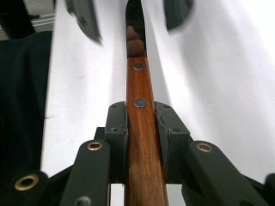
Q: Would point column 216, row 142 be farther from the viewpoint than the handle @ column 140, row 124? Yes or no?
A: yes
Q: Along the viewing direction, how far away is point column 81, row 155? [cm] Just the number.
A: 6.2
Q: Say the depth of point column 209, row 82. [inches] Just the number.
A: 6.0
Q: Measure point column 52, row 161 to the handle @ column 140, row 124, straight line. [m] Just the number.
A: 0.085
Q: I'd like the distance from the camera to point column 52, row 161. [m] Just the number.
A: 0.130
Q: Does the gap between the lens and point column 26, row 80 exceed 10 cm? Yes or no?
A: yes
